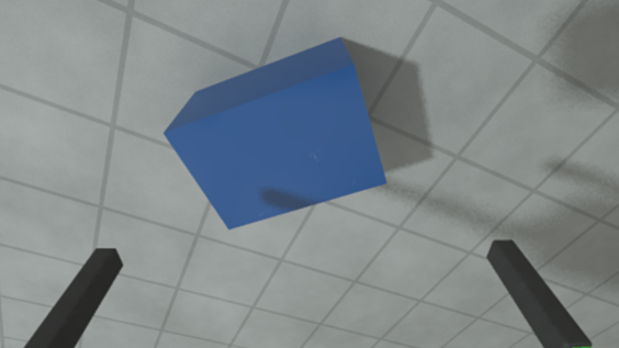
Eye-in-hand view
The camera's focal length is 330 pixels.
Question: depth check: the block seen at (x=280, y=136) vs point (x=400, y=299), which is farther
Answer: point (x=400, y=299)

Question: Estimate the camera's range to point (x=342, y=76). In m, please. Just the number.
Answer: 0.114

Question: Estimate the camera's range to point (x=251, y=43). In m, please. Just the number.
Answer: 0.151

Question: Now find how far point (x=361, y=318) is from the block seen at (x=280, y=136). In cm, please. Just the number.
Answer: 20.7

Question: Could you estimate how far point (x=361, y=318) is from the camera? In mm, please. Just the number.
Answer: 273

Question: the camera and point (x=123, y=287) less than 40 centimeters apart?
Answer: Yes.

